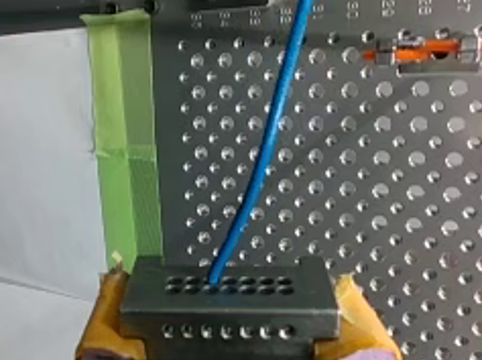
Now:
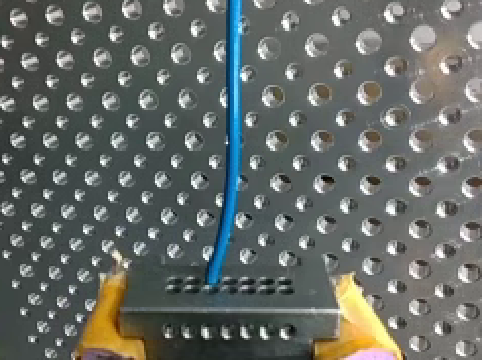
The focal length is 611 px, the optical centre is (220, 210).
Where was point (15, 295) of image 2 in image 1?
out of view
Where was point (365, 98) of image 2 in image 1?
out of view
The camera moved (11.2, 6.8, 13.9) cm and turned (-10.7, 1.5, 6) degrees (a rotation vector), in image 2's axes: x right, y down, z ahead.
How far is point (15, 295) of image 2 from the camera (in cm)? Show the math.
Match in image 1: out of view, so can't triangulate
Estimated depth ≈ 37.5 cm
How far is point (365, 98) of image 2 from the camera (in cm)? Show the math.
Match in image 1: out of view, so can't triangulate
Estimated depth ≈ 25.0 cm
